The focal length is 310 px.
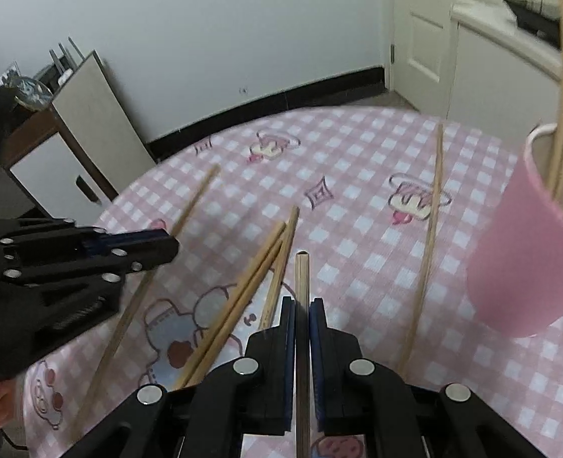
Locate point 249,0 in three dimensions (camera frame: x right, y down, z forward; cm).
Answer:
(-15.7, -102.0, 110.8)

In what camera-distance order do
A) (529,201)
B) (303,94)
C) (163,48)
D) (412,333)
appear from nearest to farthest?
1. (529,201)
2. (412,333)
3. (163,48)
4. (303,94)

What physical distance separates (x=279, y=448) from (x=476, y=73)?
53.7cm

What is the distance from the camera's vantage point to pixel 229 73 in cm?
137.3

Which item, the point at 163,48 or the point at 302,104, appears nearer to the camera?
the point at 163,48

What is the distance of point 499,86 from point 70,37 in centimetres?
156.9

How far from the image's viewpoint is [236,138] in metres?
0.327

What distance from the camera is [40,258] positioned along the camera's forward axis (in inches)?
5.35

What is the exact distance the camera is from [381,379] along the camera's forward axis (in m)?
0.072

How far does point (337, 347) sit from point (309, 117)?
0.283 metres

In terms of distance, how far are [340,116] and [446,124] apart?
0.377ft

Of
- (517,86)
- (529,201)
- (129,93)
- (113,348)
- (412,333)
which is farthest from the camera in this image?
(129,93)

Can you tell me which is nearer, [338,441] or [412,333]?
[338,441]

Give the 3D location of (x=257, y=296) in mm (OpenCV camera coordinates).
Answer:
(-17, 46, 212)

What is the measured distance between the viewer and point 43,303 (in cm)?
9.1

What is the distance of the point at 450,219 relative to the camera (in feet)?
0.694

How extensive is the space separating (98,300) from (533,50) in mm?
489

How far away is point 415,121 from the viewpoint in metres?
0.287

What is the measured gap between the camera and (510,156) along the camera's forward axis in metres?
0.234

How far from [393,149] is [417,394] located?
0.792 feet

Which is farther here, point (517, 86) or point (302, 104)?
point (302, 104)

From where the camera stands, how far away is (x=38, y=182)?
0.810m

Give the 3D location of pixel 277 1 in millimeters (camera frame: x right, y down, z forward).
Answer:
(-34, -1038, 1140)
